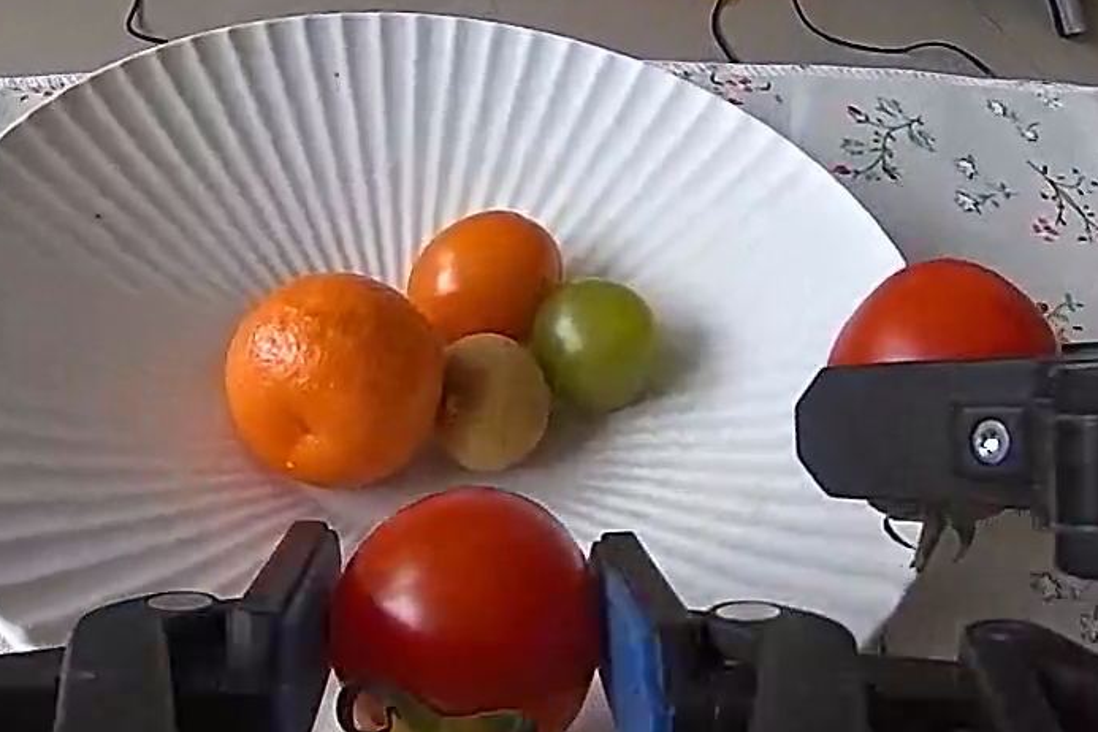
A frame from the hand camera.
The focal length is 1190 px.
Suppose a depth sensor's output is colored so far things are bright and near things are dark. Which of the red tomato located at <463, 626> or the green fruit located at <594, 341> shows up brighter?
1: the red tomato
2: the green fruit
2: the green fruit

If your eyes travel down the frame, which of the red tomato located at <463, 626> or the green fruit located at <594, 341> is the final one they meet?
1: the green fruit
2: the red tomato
2: the red tomato

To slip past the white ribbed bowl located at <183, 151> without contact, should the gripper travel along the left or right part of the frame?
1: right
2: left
1: right

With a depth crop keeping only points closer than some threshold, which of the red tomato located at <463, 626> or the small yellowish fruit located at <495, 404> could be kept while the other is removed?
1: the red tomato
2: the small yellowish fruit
1: the red tomato

